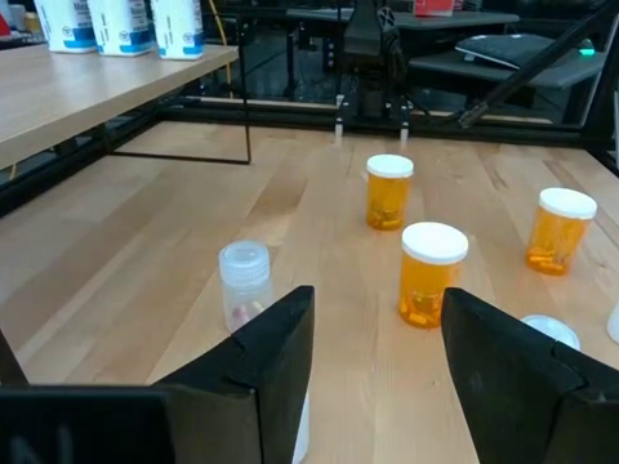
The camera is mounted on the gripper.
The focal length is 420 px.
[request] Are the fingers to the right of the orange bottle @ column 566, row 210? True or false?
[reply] False
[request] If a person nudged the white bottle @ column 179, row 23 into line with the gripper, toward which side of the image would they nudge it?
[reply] right
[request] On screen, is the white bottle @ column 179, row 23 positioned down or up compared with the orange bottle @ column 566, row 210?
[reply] up
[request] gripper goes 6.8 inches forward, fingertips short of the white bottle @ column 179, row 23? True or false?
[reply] True
